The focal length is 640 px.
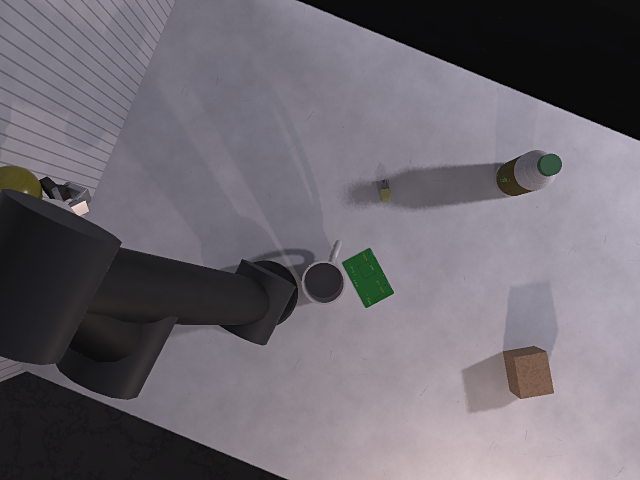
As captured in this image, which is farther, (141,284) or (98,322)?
(141,284)

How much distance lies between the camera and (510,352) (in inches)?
40.60

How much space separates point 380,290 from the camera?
1.053m

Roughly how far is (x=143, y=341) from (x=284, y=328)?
1.638 ft

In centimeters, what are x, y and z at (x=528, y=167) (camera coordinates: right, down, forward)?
(29.8, -10.4, 90.9)

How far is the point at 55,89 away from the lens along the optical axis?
0.796 m

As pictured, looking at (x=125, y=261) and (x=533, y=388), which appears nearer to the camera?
(x=125, y=261)

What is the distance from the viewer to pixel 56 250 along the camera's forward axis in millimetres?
392

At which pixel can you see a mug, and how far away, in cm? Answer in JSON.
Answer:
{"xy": [324, 279], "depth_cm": 105.0}

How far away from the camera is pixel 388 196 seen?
1.043 m

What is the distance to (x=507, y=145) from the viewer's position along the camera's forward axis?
1.058 meters

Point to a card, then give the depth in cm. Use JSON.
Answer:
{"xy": [368, 278], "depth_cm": 105.3}

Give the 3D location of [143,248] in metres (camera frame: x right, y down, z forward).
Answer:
(-0.292, 0.014, 1.055)

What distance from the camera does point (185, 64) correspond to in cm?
106.0

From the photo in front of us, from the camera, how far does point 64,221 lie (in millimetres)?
407

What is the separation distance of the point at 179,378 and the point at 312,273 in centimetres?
28.0

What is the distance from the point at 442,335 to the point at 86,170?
24.72 inches
